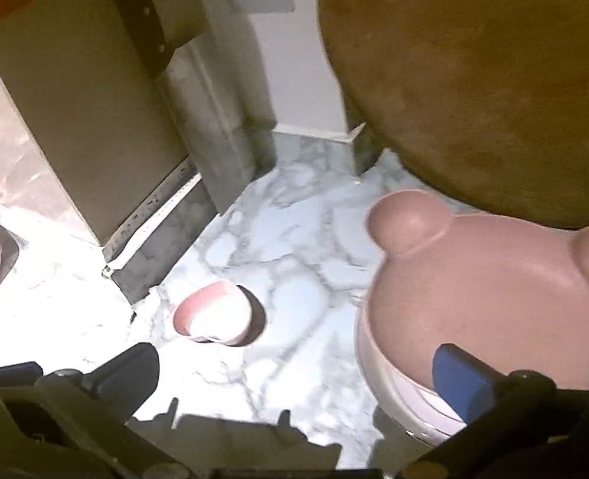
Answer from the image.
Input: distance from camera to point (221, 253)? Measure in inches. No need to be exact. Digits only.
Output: 18
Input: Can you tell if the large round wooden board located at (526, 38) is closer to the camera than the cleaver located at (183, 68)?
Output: yes
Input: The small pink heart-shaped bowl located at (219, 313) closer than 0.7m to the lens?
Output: yes
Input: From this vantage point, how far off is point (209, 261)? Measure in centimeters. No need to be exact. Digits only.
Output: 46
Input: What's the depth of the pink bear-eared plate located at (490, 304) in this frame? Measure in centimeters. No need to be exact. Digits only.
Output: 32
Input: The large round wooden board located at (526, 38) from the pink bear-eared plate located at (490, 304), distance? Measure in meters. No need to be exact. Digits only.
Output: 0.21
